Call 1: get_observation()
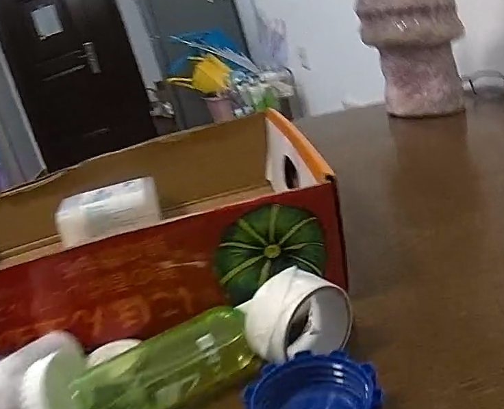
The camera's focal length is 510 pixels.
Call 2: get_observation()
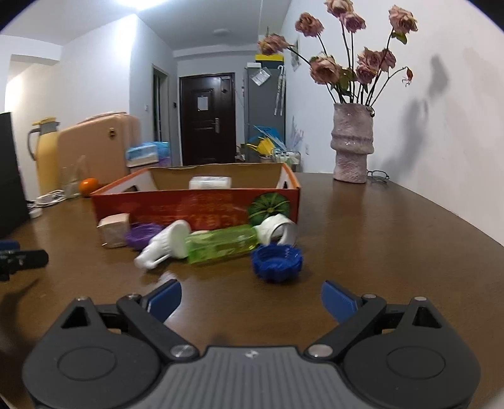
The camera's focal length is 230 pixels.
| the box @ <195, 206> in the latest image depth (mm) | 313 |
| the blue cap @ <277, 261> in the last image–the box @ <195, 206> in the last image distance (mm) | 142 |
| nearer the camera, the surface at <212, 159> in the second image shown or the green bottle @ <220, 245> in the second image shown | green bottle @ <220, 245> in the second image shown |
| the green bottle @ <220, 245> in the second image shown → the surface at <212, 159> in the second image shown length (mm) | 4836 |
